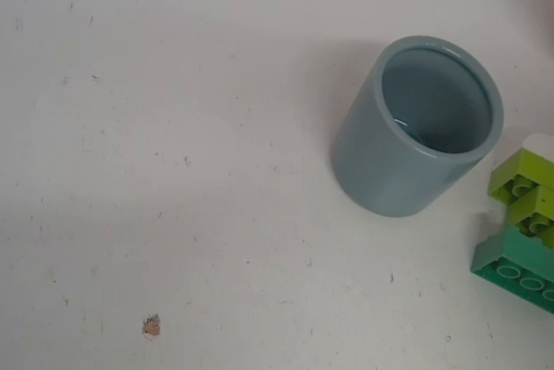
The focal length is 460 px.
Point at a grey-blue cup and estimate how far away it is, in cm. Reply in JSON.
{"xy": [443, 91], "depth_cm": 28.2}
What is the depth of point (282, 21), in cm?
34.8
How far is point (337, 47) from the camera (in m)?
0.350
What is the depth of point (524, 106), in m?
0.366
